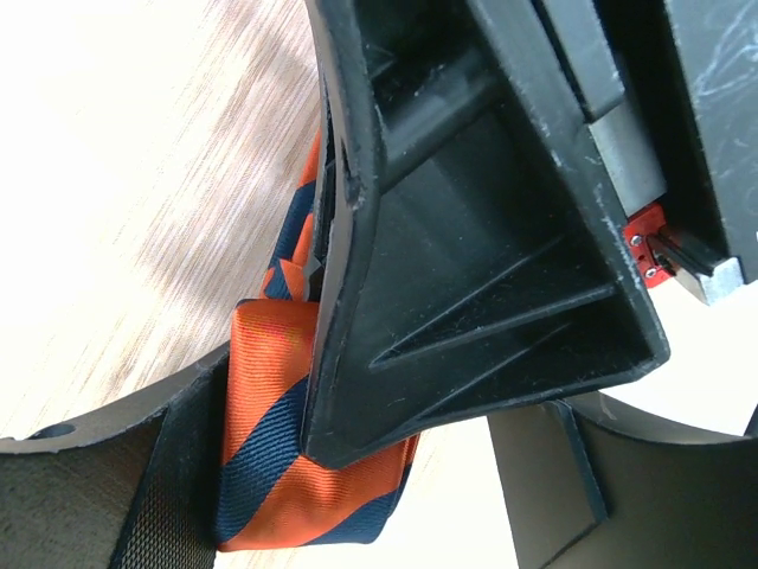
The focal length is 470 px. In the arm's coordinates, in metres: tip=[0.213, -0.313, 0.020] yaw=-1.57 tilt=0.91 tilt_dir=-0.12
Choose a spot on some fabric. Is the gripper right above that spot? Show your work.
Fabric: pixel (280, 500)
Where the gripper would land: (369, 344)
Error right in the picture: about -0.026 m
Error up in the picture: about -0.032 m
Picture right, in the arm's axes = (cos(yaw), sin(yaw)) = (cos(-1.57), sin(-1.57)) = (0.001, -1.000)
Picture up, in the arm's axes = (-sin(yaw), cos(yaw)) = (1.000, 0.001)
Move = error right * picture right + error up * picture up = -0.026 * (0.001, -1.000) + (-0.032) * (1.000, 0.001) = (-0.032, 0.026) m
Goal = tip + move = (0.213, -0.313) + (-0.032, 0.026) = (0.181, -0.287) m
Distance to move = sqrt((-0.032)^2 + 0.026^2) = 0.041 m
Lined up (within 0.02 m)? 0.041 >= 0.02, so no
